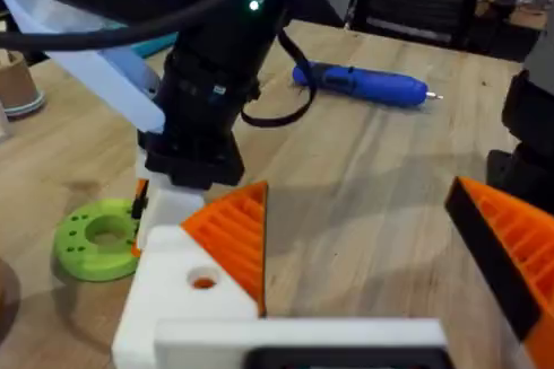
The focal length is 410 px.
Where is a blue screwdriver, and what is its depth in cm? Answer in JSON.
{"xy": [389, 88], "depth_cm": 60.7}
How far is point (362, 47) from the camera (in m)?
0.832
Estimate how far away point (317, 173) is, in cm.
48.2
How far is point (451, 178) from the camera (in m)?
0.489
